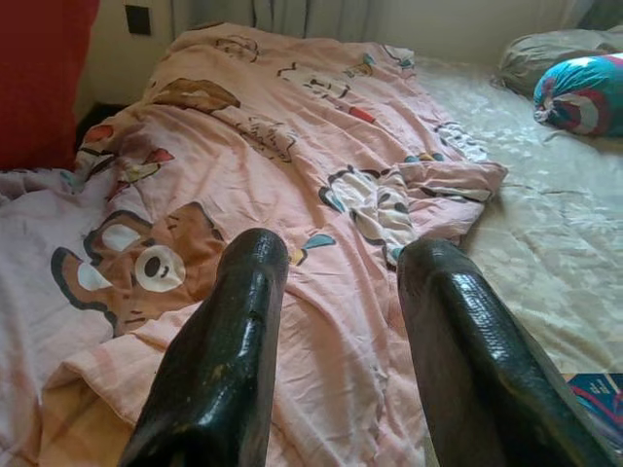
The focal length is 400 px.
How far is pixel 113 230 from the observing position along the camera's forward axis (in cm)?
33.5

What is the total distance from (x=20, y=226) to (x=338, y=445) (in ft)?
0.866

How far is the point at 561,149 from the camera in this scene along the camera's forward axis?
2.299ft

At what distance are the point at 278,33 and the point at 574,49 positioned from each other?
0.663 m

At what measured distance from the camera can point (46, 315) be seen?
0.233m

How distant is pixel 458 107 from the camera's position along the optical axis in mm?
784

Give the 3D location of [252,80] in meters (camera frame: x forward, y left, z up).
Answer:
(0.649, 0.101, 0.255)

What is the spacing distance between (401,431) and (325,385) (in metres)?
0.060

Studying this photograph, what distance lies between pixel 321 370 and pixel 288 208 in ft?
0.648

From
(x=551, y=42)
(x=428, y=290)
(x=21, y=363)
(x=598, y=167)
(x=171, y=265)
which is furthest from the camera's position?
(x=551, y=42)

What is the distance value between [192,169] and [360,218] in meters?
0.186

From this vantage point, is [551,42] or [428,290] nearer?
[428,290]

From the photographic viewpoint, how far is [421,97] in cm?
74.3

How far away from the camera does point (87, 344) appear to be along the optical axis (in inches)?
9.23

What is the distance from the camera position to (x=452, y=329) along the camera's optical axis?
66mm

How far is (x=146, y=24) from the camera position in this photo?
88.8cm

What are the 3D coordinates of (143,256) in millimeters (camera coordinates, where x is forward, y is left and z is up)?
(308, 134, -18)

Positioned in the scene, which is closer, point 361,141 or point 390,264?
point 390,264

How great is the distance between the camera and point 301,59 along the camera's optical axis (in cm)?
77.4

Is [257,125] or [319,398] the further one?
[257,125]

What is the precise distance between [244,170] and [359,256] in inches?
7.24

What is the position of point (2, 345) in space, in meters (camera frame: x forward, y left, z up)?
(0.206, 0.164, -0.059)

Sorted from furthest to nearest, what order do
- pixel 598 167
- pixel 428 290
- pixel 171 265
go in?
pixel 598 167 > pixel 171 265 > pixel 428 290
